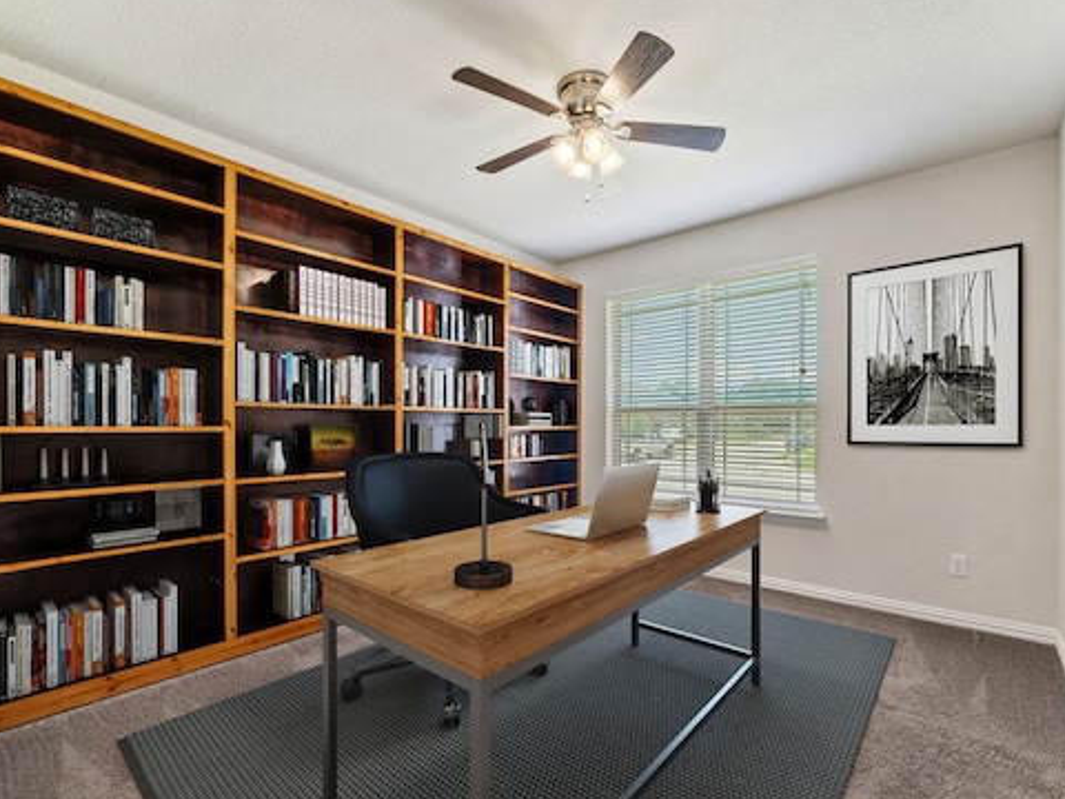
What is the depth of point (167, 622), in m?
2.387
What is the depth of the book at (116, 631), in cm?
225.4
